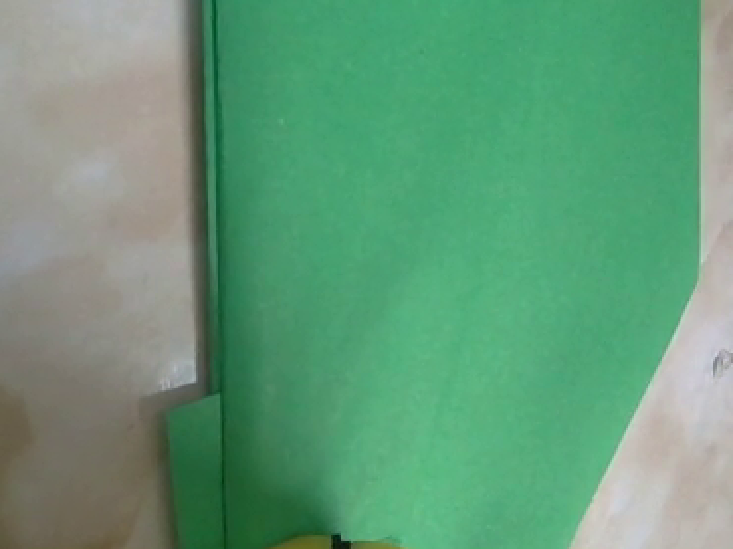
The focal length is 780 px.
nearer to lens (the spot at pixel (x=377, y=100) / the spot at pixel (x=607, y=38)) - the spot at pixel (x=377, y=100)
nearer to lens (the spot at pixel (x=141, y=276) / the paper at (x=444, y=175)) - the spot at pixel (x=141, y=276)
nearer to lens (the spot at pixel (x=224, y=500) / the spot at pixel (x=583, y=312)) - the spot at pixel (x=224, y=500)
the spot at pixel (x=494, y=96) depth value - 10.0 centimetres
